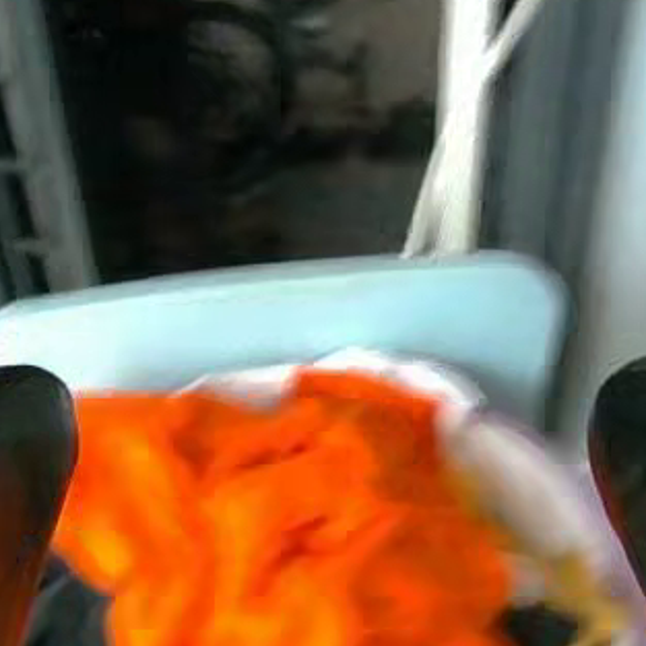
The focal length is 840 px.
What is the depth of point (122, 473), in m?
0.382
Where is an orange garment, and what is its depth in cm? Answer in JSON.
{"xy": [306, 587], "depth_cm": 30.8}
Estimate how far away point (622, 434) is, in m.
0.095
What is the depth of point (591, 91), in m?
0.784
